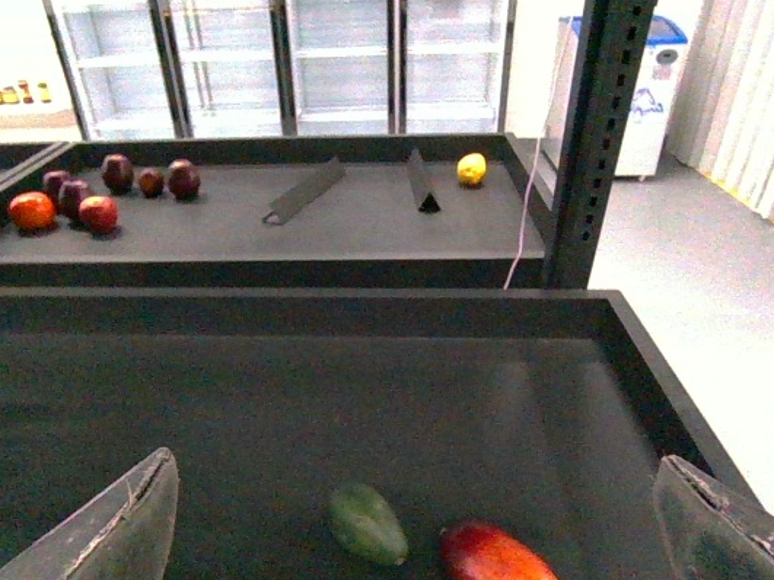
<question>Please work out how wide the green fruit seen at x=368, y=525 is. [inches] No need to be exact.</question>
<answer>Somewhere near 2 in.</answer>
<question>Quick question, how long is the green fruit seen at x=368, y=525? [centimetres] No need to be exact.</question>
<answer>I'd guess 9 cm.</answer>
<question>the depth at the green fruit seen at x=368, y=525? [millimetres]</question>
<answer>That's 529 mm.</answer>
